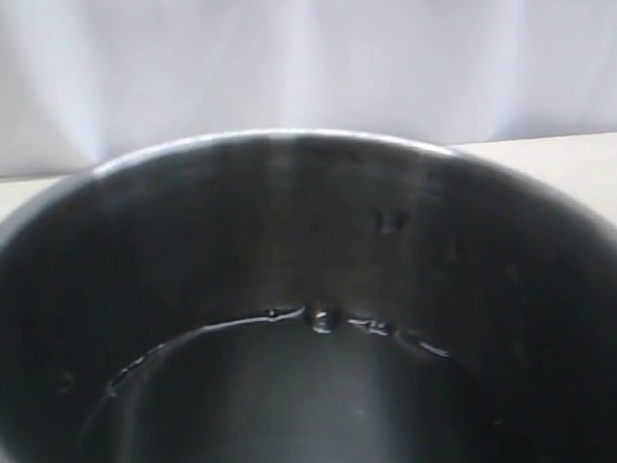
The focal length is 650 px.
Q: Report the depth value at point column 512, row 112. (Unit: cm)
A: 49.8
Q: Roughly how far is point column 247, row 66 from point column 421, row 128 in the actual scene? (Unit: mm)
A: 141
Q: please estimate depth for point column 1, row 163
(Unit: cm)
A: 39.6
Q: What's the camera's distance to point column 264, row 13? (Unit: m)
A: 0.400
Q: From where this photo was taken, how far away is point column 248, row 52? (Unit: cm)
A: 41.0
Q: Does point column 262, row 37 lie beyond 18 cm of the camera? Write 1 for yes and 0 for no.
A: 1
